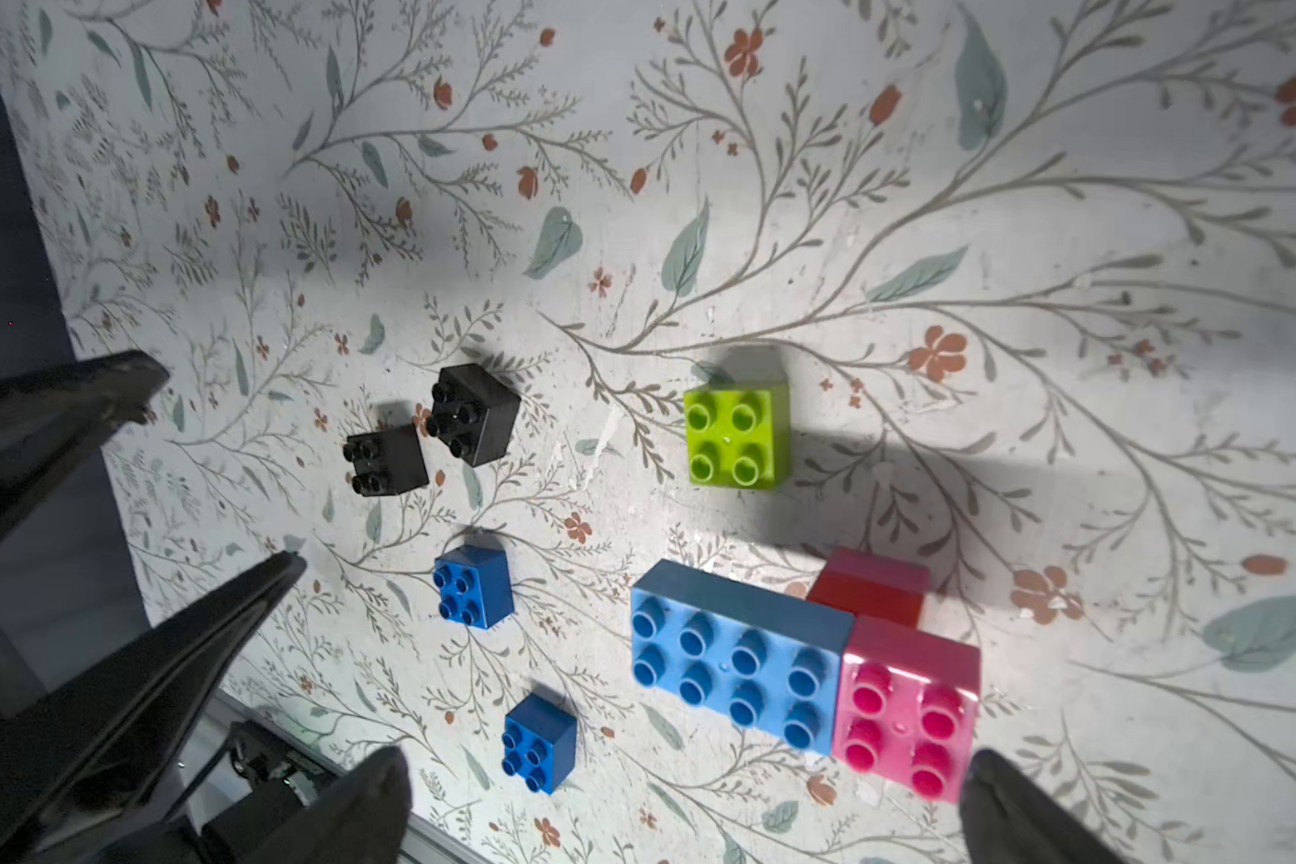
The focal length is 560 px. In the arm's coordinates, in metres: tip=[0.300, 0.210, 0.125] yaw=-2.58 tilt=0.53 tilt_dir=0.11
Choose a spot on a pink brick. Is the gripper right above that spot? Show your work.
Pink brick: pixel (911, 675)
Spot straight below the gripper: (837, 562)
Error right in the picture ≈ 0.028 m
Error up in the picture ≈ -0.008 m
Picture right, in the arm's axes = (cos(yaw), sin(yaw)) = (cos(-2.58), sin(-2.58)) = (-0.846, -0.533)
Picture up, in the arm's axes = (-sin(yaw), cos(yaw)) = (0.533, -0.846)
Move = error right × picture right + error up × picture up = 0.028 × (-0.846, -0.533) + (-0.008) × (0.533, -0.846) = (-0.028, -0.008) m
Goal = tip + move = (0.300, 0.210) + (-0.028, -0.008) = (0.272, 0.202) m
Length of the move = √((-0.028)² + (-0.008)²) = 0.029 m
Lined up (within 0.02 m)? 0.029 ≥ 0.02, so no
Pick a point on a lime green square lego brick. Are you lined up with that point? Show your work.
Lime green square lego brick: pixel (739, 415)
Spot straight below the gripper: (837, 562)
Error right in the picture ≈ -0.034 m
Error up in the picture ≈ 0.042 m
Picture right, in the arm's axes = (cos(yaw), sin(yaw)) = (cos(-2.58), sin(-2.58)) = (-0.846, -0.533)
Picture up, in the arm's axes = (-sin(yaw), cos(yaw)) = (0.533, -0.846)
Move = error right × picture right + error up × picture up = -0.034 × (-0.846, -0.533) + 0.042 × (0.533, -0.846) = (0.051, -0.017) m
Goal = tip + move = (0.300, 0.210) + (0.051, -0.017) = (0.351, 0.193) m
Length of the move = √(0.051² + (-0.017)²) = 0.054 m
Lined up (within 0.02 m)? 0.054 ≥ 0.02, so no
